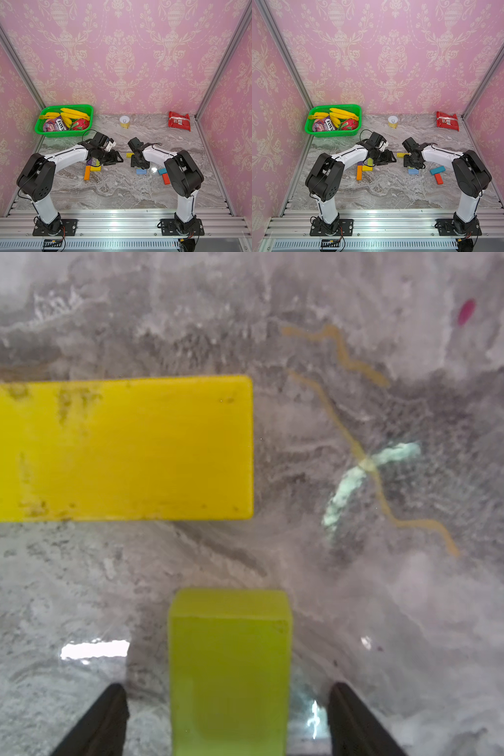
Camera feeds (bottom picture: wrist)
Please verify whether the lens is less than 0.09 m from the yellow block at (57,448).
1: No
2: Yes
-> 2
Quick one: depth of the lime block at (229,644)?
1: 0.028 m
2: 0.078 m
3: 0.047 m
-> 2
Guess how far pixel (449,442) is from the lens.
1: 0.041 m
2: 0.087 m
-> 2
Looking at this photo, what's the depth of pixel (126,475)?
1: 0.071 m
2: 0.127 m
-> 1
